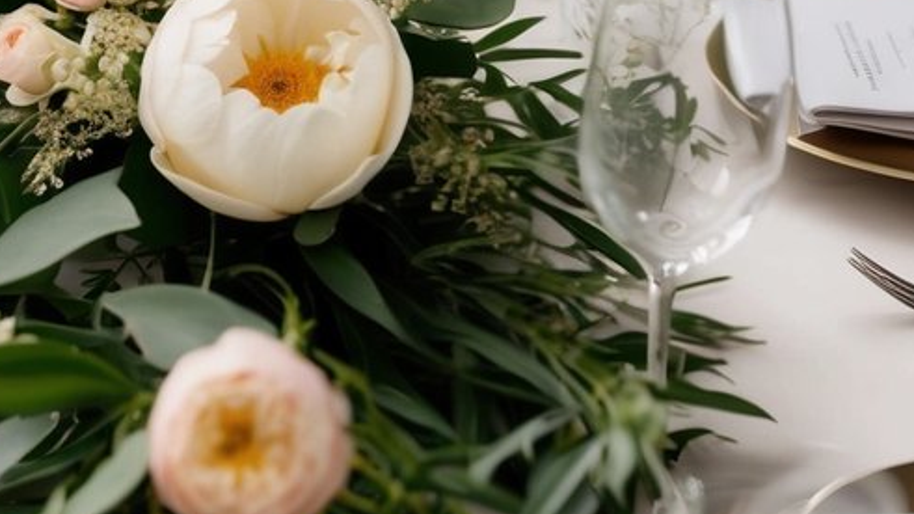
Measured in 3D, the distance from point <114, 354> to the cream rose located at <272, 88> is 0.1 metres.
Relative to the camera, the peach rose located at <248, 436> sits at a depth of 1.2 metres.
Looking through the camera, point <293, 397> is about 1.2 metres away.
